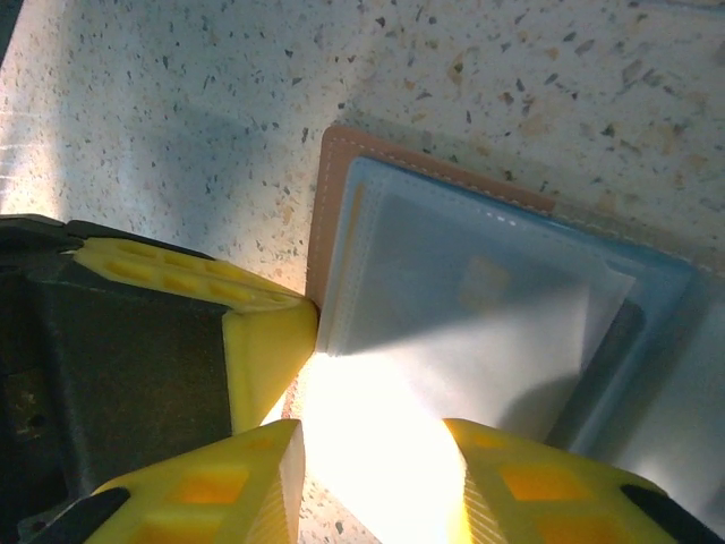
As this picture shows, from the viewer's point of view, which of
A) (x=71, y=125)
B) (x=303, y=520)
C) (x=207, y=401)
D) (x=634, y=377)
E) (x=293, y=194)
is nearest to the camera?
(x=634, y=377)

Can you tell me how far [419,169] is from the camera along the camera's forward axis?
103mm

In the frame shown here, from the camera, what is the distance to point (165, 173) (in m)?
0.173

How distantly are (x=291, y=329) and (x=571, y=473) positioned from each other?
7.3cm

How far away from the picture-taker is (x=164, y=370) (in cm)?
9.3

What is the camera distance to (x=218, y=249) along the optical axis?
16.3 cm

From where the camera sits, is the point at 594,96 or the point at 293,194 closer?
the point at 594,96

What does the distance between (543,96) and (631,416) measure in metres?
0.061

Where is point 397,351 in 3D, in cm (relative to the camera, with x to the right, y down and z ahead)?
(0.8, 1.8, 10.5)

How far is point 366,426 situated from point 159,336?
0.060m

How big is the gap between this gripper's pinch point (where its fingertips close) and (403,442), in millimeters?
22

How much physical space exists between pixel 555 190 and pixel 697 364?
39 mm

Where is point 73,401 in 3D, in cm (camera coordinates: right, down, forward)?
(-5.8, 2.5, 8.8)

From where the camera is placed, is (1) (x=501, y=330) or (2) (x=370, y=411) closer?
(1) (x=501, y=330)

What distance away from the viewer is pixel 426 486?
112mm

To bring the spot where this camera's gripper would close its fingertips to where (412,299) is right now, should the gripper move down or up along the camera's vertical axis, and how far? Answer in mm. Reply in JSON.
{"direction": "up", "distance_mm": 29}

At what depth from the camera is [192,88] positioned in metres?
0.150

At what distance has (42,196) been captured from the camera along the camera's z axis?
10.43 inches

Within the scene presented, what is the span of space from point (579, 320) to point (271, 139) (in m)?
0.098

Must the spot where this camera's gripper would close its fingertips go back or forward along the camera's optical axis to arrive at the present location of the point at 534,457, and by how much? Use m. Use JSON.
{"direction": "back", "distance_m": 0.022}

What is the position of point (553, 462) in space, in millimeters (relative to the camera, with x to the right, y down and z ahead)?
(30, 30, 70)

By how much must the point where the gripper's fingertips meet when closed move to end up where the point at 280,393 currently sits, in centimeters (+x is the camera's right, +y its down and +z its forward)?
(-2.3, -0.4, 2.3)

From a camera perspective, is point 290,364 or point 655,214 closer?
point 655,214

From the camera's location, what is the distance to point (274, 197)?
0.450 ft

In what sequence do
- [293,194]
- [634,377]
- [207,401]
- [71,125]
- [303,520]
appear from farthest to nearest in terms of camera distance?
[71,125]
[303,520]
[293,194]
[207,401]
[634,377]

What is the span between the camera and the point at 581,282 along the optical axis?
0.076 m
